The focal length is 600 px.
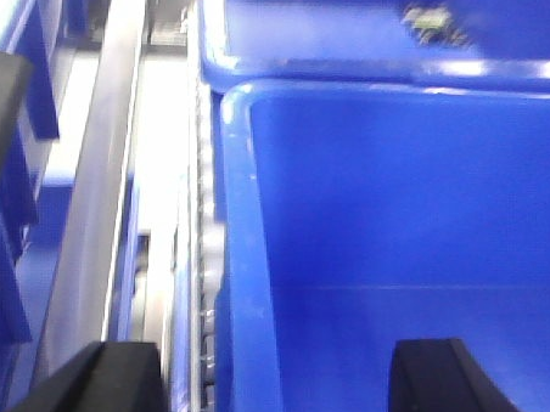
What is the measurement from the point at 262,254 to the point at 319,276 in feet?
0.68

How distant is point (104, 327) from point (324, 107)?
0.620ft

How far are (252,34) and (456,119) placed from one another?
0.41 meters

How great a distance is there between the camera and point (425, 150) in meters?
0.38

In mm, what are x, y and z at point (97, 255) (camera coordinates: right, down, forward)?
(-120, 34, 405)

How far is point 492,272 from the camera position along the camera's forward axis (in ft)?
1.50

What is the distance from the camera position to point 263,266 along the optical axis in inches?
9.27

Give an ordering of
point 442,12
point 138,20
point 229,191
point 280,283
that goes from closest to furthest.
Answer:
point 229,191, point 280,283, point 138,20, point 442,12

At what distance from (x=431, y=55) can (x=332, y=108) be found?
42.1 cm

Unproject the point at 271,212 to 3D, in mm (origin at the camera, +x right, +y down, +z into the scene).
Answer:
(-2, 4, 395)

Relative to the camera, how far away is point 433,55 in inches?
28.46

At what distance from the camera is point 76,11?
617mm

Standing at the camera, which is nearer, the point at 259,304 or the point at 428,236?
the point at 259,304

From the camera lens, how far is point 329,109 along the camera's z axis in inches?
13.80

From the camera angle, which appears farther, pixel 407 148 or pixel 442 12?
pixel 442 12

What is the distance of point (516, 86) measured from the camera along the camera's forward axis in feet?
1.22

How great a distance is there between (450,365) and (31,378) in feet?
1.01

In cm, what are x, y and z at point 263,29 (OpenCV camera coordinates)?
(-1.4, -21.6, 73.4)

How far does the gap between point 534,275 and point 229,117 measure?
292 millimetres

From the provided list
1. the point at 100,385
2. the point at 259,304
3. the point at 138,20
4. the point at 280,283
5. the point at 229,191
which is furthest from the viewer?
the point at 138,20

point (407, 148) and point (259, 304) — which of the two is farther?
point (407, 148)

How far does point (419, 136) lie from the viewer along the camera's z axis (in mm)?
369

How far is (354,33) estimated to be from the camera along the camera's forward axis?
74.2 centimetres
